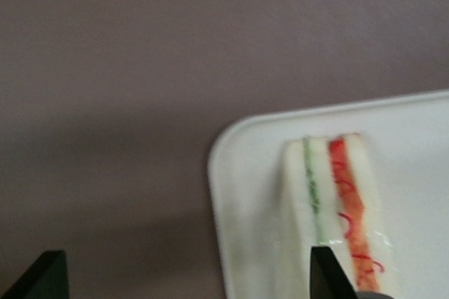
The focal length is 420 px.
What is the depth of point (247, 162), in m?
0.27
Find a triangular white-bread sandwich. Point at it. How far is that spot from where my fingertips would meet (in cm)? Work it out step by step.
Where the fingertips would meet: pixel (212, 250), depth ≈ 16.3 cm
Triangular white-bread sandwich: pixel (330, 207), depth ≈ 25.1 cm
Forward = object depth − fingertip depth = 25.1 − 16.3 = 8.8 cm
Right of the fingertips ≈ 6.4 cm
Down from the fingertips ≈ 0.2 cm
Total distance = √(forward² + right² + down²) = √(8.8² + 6.4² + 0.2²) = 10.9 cm
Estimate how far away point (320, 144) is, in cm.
27.3
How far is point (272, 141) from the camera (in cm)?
27.3
